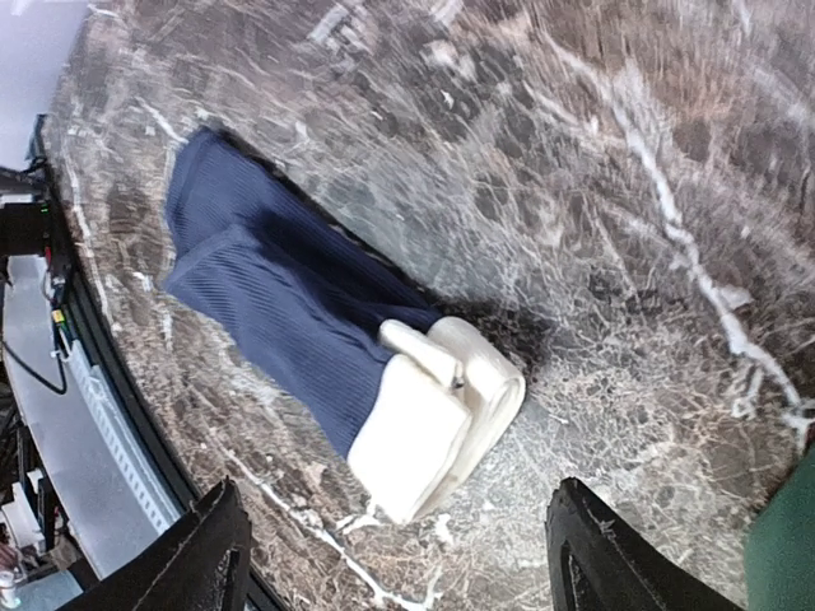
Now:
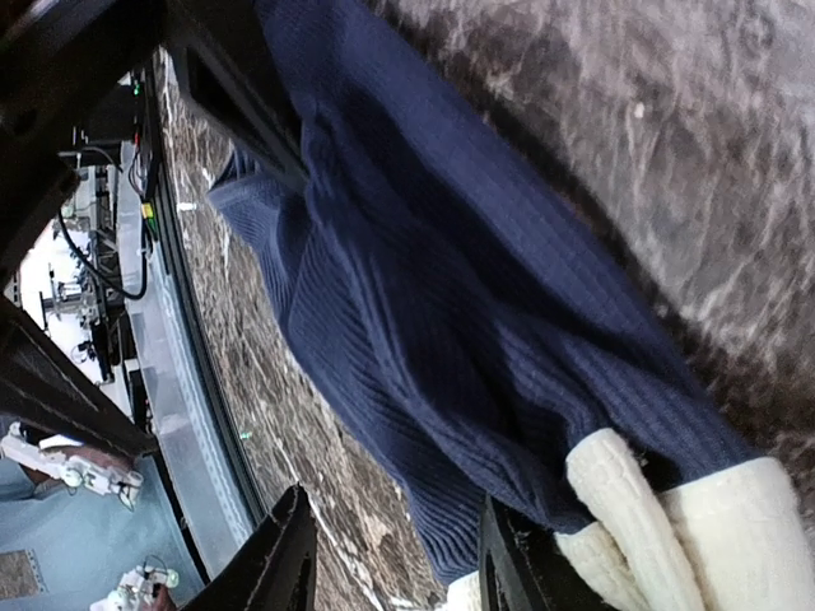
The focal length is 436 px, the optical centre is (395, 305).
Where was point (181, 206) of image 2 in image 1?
[108, 304]
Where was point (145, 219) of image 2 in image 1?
[57, 324]
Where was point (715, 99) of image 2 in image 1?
[426, 206]
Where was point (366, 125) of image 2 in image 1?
[281, 235]
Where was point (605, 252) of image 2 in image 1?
[393, 272]
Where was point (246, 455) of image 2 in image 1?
[197, 485]
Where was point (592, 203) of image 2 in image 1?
[386, 255]
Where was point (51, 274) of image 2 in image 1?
out of view
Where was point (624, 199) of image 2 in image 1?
[398, 251]
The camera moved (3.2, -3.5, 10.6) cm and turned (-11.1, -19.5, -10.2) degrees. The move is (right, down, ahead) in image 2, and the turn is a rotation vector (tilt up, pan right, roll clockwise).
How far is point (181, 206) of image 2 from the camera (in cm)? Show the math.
Match in image 1: (108, 304)
Lens distortion: too large to triangulate
Depth by eye ≈ 28.7 cm
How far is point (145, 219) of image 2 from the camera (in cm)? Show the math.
Match in image 1: (57, 324)
Lens distortion: too large to triangulate
Depth by eye ≈ 40.7 cm
